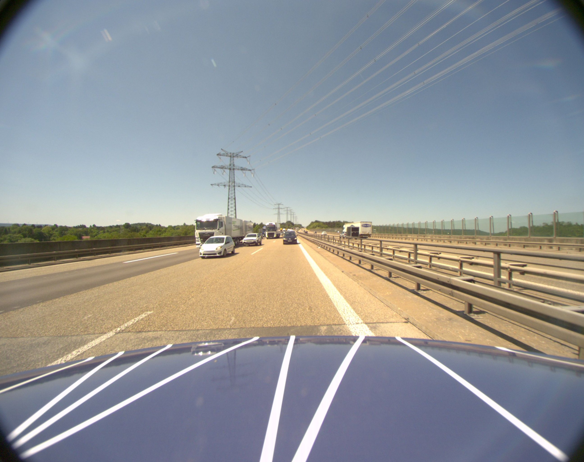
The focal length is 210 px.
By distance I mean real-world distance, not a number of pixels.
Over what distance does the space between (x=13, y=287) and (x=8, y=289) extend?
2.00ft

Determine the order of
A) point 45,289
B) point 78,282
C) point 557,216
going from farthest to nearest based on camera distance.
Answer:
point 557,216 → point 78,282 → point 45,289

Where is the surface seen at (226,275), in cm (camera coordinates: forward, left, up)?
(852, 275, -175)

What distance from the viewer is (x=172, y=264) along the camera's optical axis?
12239mm

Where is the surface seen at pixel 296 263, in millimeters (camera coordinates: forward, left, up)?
(10456, -188, -1557)

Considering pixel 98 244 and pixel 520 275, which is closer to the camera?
pixel 520 275

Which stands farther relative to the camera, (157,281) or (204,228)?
(204,228)

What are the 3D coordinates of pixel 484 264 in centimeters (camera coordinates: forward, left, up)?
(576, -538, -88)

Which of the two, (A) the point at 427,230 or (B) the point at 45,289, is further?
(A) the point at 427,230

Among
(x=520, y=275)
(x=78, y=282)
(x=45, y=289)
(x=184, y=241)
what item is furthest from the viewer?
(x=184, y=241)

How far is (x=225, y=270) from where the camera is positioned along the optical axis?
31.4 ft

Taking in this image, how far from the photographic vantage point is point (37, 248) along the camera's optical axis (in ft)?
43.2

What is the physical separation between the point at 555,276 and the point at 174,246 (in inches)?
1282

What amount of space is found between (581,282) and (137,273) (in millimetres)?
13817

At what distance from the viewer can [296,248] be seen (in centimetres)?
1952

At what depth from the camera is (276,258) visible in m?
13.3

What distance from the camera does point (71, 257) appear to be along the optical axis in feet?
49.9

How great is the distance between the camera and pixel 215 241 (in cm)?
1551

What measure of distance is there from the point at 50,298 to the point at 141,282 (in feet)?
7.38

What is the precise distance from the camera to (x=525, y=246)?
2129cm

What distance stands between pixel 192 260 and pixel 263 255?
484 cm

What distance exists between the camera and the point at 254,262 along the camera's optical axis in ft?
39.4

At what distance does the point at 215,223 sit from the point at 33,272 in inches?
531
